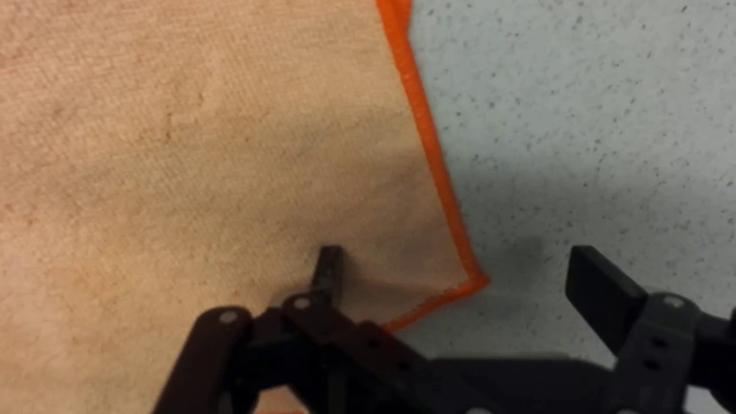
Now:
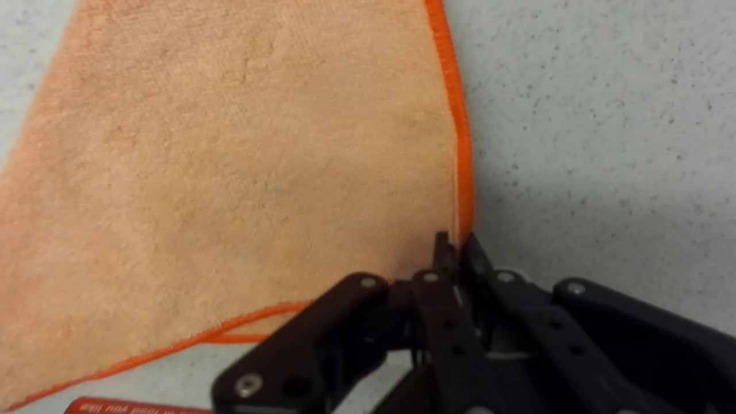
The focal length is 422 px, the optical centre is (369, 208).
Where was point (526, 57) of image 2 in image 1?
[599, 112]
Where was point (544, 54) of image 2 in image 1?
[618, 110]
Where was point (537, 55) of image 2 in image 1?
[611, 111]
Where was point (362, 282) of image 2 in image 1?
on the gripper
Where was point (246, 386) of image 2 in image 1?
on the gripper
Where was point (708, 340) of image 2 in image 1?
on the gripper
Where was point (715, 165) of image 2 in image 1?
out of view
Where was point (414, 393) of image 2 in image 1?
on the gripper
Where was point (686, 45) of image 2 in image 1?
out of view
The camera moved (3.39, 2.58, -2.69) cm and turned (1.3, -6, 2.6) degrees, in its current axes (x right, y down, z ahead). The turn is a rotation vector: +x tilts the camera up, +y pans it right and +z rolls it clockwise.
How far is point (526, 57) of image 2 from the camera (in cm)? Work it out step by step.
In image 1: (599, 112)
Lens distortion: small
Corrected for the turn = (599, 112) rotated by (-1.3, 6, -2.6) degrees = (654, 104)
Disparity in x = 654 - 526 = 128 px
Pixels from centre = 654 - 369 = 285 px
Depth = (focal length × move right - pixels from centre × move ahead) / disparity = (422 × 3.39 - 285 × (-2.69)) / 128 = (1430.58 - (-766.65)) / 128 = 2197.23 / 128 = 17.2 cm
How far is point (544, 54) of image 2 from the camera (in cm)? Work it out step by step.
In image 1: (618, 110)
Lens distortion: small
Corrected for the turn = (618, 110) rotated by (-1.3, 6, -2.6) degrees = (675, 101)
Disparity in x = 675 - 544 = 131 px
Pixels from centre = 675 - 369 = 306 px
Depth = (focal length × move right - pixels from centre × move ahead) / disparity = (422 × 3.39 - 306 × (-2.69)) / 131 = (1430.58 - (-823.14)) / 131 = 2253.72 / 131 = 17.2 cm
